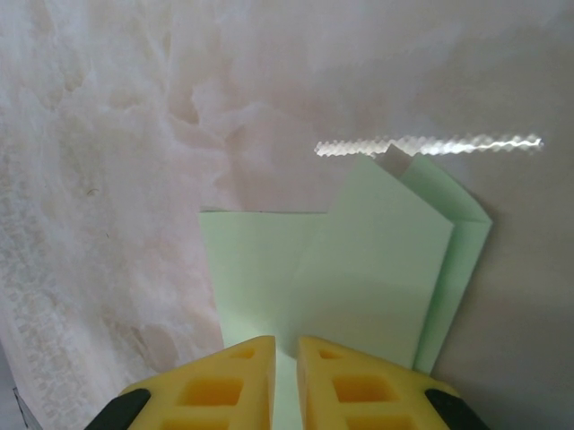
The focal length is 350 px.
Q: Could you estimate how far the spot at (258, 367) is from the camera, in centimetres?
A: 7 cm
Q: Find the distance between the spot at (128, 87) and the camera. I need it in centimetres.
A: 11 cm
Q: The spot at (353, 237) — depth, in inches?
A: 3 in
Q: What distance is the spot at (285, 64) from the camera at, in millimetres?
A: 74 mm
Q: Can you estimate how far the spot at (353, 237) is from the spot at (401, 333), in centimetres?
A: 2 cm
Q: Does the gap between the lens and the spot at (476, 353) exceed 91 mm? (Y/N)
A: N
